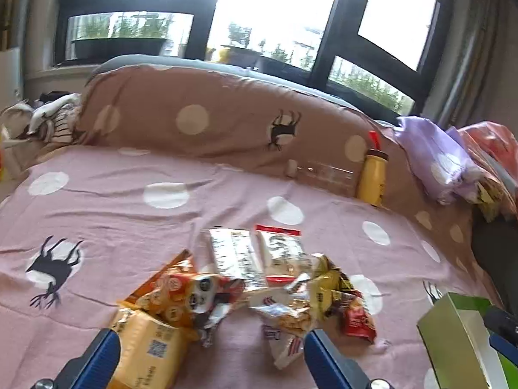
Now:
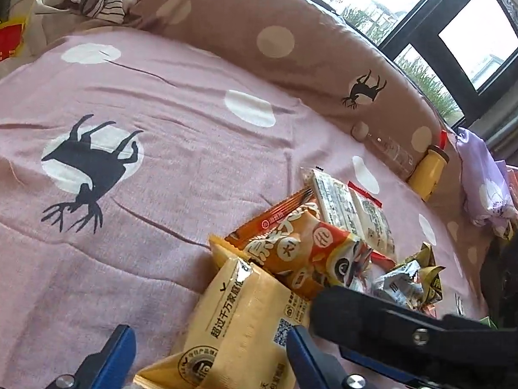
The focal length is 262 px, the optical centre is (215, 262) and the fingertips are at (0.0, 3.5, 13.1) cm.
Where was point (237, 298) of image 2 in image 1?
[123, 331]
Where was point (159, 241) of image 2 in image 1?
[92, 308]
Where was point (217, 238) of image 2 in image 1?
[120, 300]
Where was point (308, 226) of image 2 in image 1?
[166, 279]
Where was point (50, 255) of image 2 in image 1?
[35, 322]
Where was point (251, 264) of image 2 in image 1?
[137, 311]
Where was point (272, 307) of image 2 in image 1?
[145, 333]
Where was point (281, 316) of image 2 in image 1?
[153, 338]
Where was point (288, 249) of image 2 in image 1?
[156, 297]
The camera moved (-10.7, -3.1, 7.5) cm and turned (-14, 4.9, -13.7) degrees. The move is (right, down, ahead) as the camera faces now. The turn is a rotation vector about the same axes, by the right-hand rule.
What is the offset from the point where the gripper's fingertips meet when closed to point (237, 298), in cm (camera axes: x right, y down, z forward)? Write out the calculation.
Match in image 1: (123, 331)
Lens distortion: too large to triangulate
Depth by eye ≈ 12.0 cm
Right of the camera = (x - centre x) · depth / focal length = (237 - 215) · 12.0 / 262 = 1.0 cm
Down from the camera = (y - centre y) · depth / focal length = (298 - 262) · 12.0 / 262 = 1.6 cm
Offset = (right, down, depth) - fingertips = (1.0, 1.6, 12.0) - (0.0, 3.5, 13.1) = (1.0, -1.9, -1.1) cm
Would the fingertips close on that exact spot? no
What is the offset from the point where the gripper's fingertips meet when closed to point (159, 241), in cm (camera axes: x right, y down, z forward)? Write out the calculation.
Match in image 1: (92, 308)
Lens distortion: too large to triangulate
Depth by eye ≈ 14.4 cm
Right of the camera = (x - centre x) · depth / focal length = (159 - 215) · 14.4 / 262 = -3.1 cm
Down from the camera = (y - centre y) · depth / focal length = (241 - 262) · 14.4 / 262 = -1.2 cm
Offset = (right, down, depth) - fingertips = (-3.1, -1.2, 14.4) - (0.0, 3.5, 13.1) = (-3.1, -4.7, 1.3) cm
Would the fingertips close on that exact spot? no
